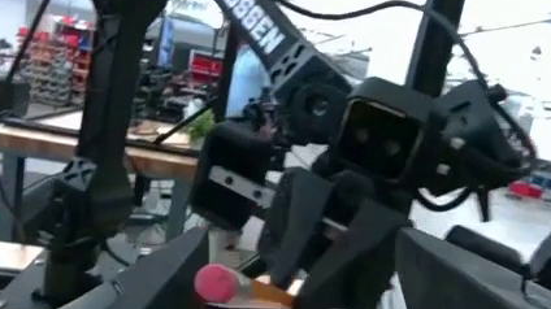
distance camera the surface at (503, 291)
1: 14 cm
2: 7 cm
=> 2
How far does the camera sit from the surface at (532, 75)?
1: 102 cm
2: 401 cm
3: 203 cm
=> 2
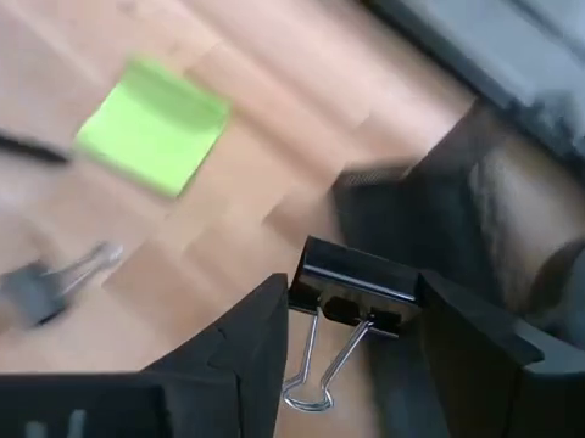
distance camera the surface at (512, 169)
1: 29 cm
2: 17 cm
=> 1
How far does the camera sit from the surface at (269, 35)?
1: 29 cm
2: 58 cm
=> 1
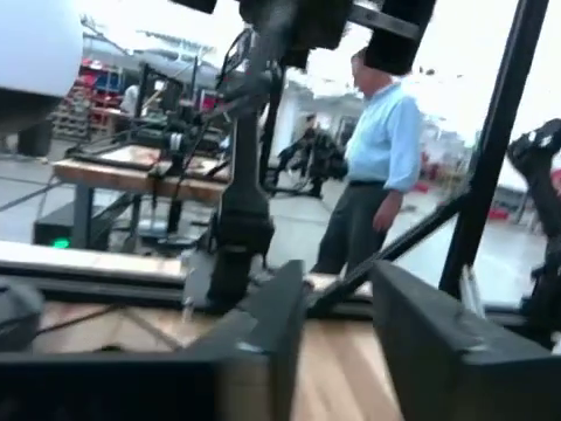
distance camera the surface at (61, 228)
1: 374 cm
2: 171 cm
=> 2
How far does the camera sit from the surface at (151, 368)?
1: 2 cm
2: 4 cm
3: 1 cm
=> 2
